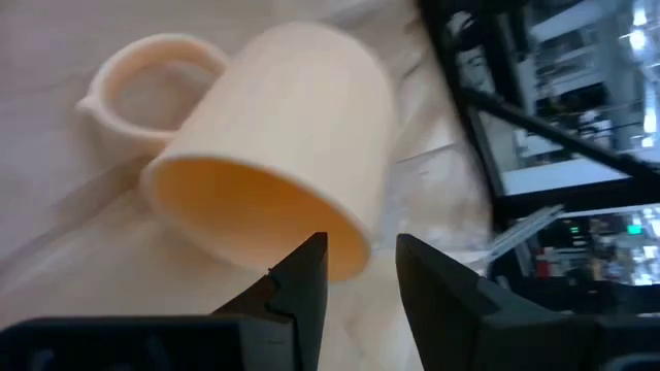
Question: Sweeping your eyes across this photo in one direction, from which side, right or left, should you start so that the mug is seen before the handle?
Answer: Right

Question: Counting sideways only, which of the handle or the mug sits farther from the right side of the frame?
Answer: The handle

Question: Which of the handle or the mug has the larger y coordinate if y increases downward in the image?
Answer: The mug

